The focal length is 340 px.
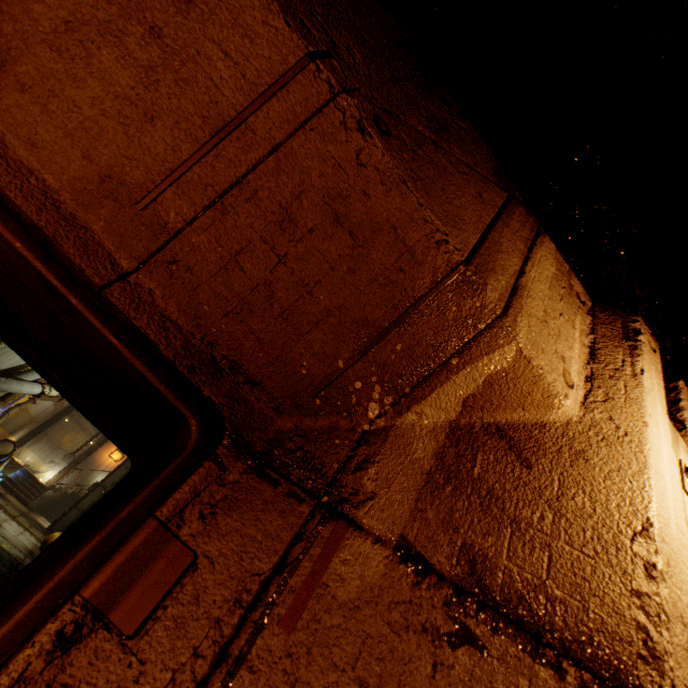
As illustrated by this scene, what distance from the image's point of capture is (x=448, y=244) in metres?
1.11

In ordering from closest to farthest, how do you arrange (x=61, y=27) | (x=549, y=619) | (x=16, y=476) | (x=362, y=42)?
(x=549, y=619) → (x=61, y=27) → (x=362, y=42) → (x=16, y=476)

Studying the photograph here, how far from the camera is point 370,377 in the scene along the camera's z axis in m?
1.15

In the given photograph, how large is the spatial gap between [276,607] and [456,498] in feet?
1.80

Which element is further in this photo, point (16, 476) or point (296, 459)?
point (16, 476)

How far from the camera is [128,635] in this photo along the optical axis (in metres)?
0.74

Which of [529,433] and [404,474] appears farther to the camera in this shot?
[529,433]

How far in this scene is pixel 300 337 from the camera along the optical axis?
1110 millimetres

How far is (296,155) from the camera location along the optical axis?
1030mm

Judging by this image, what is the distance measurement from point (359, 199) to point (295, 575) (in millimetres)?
1051

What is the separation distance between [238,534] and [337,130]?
117 cm

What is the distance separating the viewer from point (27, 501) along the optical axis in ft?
67.5

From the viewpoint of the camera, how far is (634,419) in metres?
1.24

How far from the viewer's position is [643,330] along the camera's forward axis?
1649 millimetres

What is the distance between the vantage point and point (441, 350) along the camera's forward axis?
45.6 inches

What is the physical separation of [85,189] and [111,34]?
421 millimetres

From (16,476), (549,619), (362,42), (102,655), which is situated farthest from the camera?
(16,476)

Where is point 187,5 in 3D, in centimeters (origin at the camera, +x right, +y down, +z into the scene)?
(-43, -93, 95)

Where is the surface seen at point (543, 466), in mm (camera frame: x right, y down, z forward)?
(633, 387, 1092)

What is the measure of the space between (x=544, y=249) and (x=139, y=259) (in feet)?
5.47

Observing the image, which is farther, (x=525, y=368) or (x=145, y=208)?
(x=525, y=368)

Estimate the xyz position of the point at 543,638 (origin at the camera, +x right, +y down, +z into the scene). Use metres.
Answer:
(0.46, 0.67, 0.79)

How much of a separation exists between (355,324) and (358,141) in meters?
0.55
